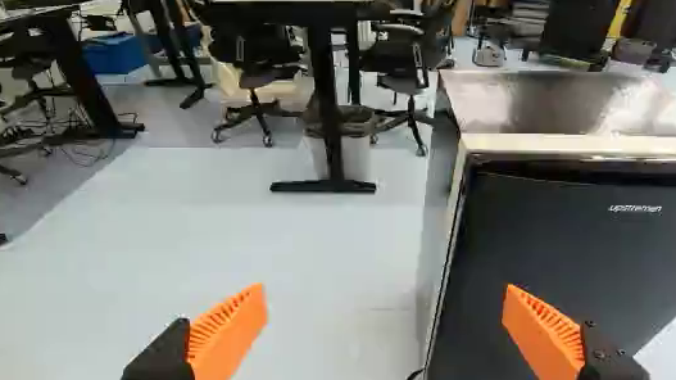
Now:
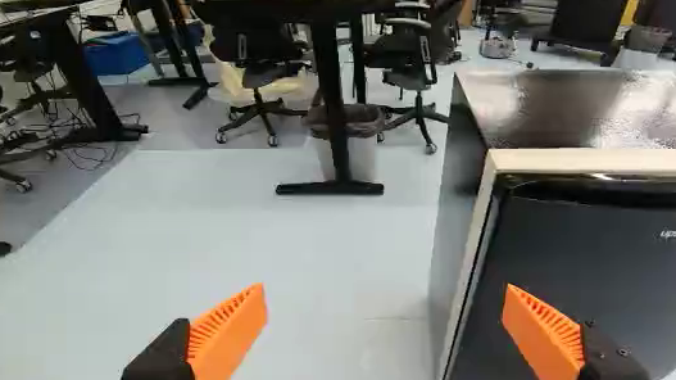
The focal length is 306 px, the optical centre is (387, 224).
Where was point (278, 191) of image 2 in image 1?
[273, 189]
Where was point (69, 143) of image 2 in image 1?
[66, 139]
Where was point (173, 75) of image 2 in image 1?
[171, 76]
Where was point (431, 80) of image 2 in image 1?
[423, 84]
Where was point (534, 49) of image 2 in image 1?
[524, 59]
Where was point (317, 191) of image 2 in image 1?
[311, 190]
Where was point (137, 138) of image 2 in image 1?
[134, 135]
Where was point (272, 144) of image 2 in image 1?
[267, 144]
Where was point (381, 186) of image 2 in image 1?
[373, 186]
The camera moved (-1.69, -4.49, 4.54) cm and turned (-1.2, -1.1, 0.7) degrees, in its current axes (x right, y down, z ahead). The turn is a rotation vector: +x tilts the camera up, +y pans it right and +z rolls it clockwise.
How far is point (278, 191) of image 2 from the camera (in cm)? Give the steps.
Same point in image 1: (273, 189)
Lens distortion: small
Without the rotation = (273, 189) rotated by (1.2, 1.1, -0.7) degrees = (279, 184)
Disparity in y = 184 - 191 = -7 px, too small to triangulate
Depth ≈ 161.6 cm
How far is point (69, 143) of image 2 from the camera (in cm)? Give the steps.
Same point in image 1: (66, 139)
Lens distortion: too large to triangulate
Depth ≈ 214.6 cm
